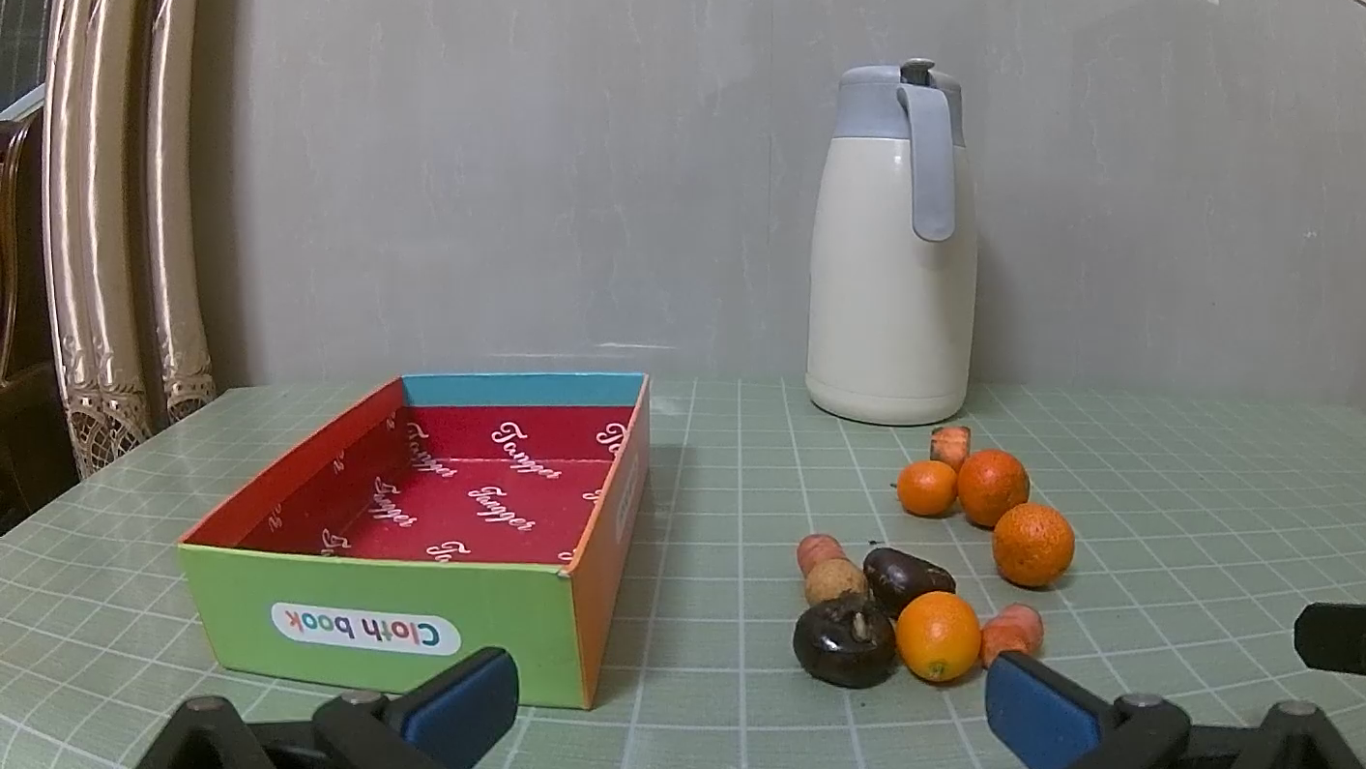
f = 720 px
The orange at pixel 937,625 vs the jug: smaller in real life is the orange.
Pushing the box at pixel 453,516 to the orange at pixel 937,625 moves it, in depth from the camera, closer
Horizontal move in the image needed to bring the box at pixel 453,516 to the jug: right.
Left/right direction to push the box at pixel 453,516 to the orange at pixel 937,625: right.
